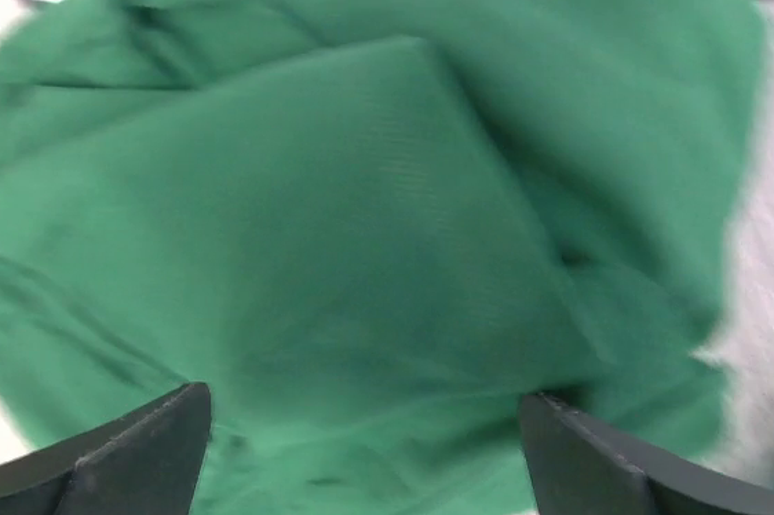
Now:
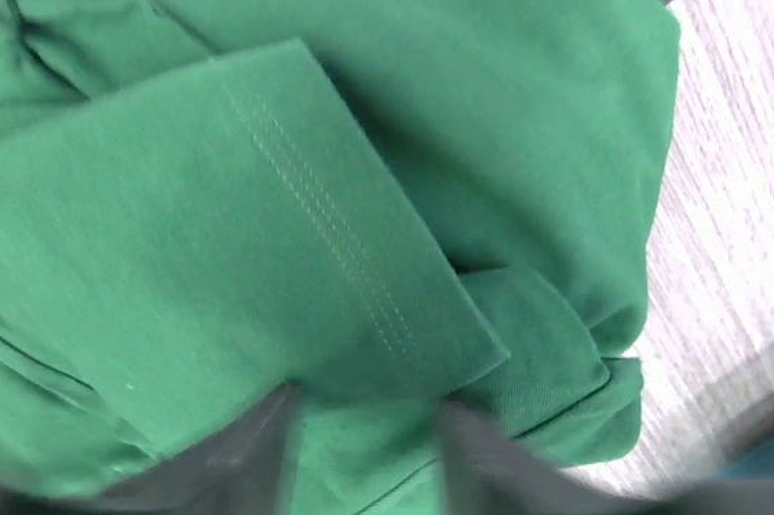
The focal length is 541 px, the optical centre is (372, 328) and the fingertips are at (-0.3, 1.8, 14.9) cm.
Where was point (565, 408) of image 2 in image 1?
[650, 402]
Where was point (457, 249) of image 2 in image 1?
[555, 244]
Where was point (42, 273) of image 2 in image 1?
[142, 254]
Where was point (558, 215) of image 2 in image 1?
[655, 214]
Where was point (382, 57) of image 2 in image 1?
[491, 55]
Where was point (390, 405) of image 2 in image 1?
[480, 395]
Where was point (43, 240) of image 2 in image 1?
[147, 222]
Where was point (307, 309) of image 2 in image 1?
[407, 301]
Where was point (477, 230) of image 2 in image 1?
[574, 226]
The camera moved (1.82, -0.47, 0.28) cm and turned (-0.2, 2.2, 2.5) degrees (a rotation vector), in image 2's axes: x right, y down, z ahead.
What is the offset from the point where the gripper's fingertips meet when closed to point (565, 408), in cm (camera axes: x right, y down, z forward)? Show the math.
Same point in image 1: (650, 402)
Lens distortion: small
Corrected for the turn = (650, 402) rotated by (0.2, -2.2, -2.5) degrees = (627, 387)
Shift in x = 627 - 565 = 62 px
Pixels from centre = 627 - 372 = 255 px
Depth = (focal length * move right - pixels from centre * move ahead) / shift = (541 * 1.82 - 255 * 0.28) / 62 = (984.62 - 71.4) / 62 = 913.22 / 62 = 14.7 cm
Right of the camera = (x - centre x) * depth / focal length = (565 - 372) * 14.7 / 541 = 5.2 cm
Down from the camera = (y - centre y) * depth / focal length = (408 - 328) * 14.7 / 541 = 2.2 cm
Offset = (right, down, depth) - fingertips = (5.2, 2.2, 14.7) - (-0.3, 1.8, 14.9) = (5.5, 0.4, -0.2) cm
Between the fingers? no
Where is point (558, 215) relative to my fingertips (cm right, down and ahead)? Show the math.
Same point in image 1: (655, 214)
Lens distortion: small
Corrected for the turn = (655, 214) rotated by (0.2, -2.2, -2.5) degrees = (624, 203)
Shift in x = 624 - 558 = 66 px
Pixels from centre = 624 - 372 = 252 px
Depth = (focal length * move right - pixels from centre * move ahead) / shift = (541 * 1.82 - 252 * 0.28) / 66 = (984.62 - 70.56) / 66 = 914.06 / 66 = 13.8 cm
Right of the camera = (x - centre x) * depth / focal length = (558 - 372) * 13.8 / 541 = 4.7 cm
Down from the camera = (y - centre y) * depth / focal length = (215 - 328) * 13.8 / 541 = -2.9 cm
Offset = (right, down, depth) - fingertips = (4.7, -2.9, 13.8) - (-0.3, 1.8, 14.9) = (5.0, -4.7, -1.1) cm
Between the fingers? no
